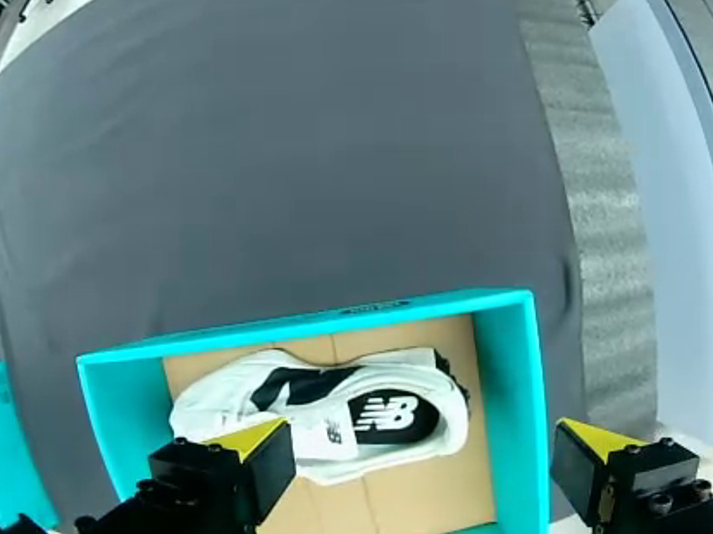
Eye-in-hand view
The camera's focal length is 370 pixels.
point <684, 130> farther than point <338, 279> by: 10.3 centimetres
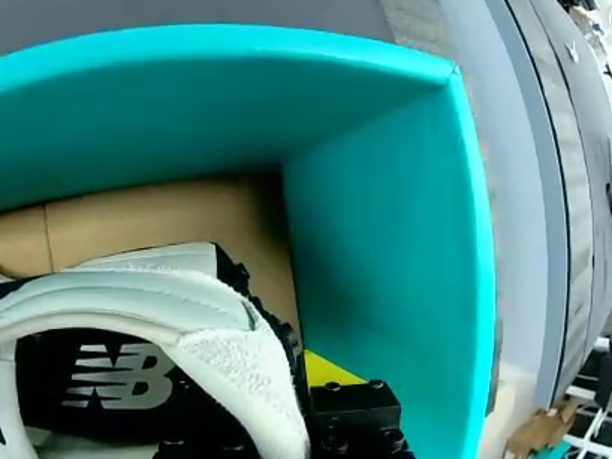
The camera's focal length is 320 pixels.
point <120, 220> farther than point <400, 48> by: 8.6 centimetres
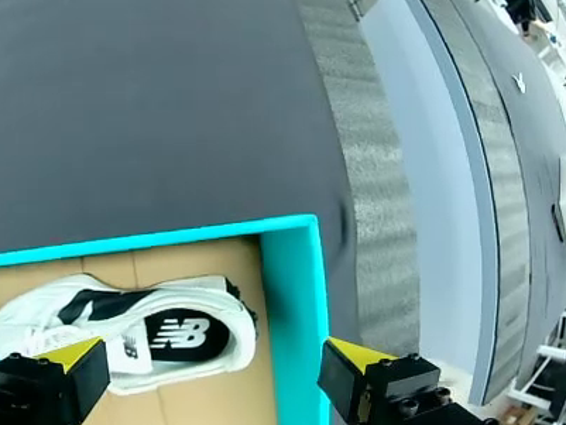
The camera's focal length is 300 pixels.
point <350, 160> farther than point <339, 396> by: 31.6 centimetres
